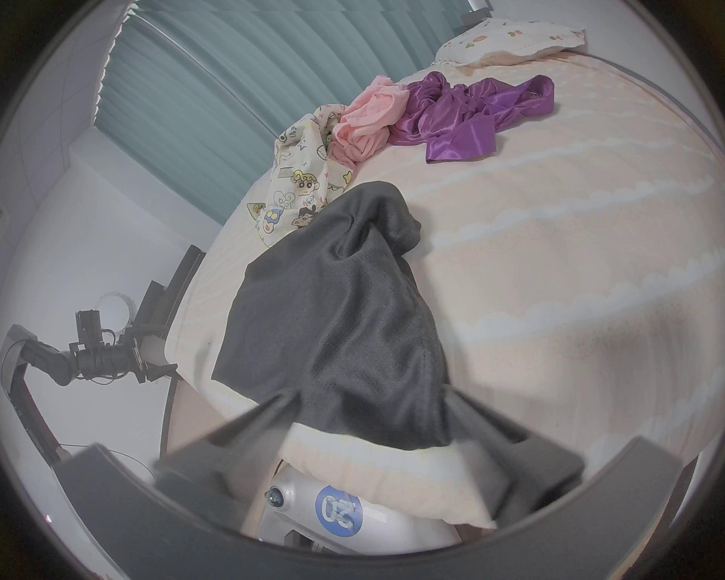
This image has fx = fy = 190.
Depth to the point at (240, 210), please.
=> 98.8cm.
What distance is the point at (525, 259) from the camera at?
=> 10.3cm.
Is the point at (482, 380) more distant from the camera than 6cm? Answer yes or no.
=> Yes.
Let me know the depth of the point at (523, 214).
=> 11.5cm.
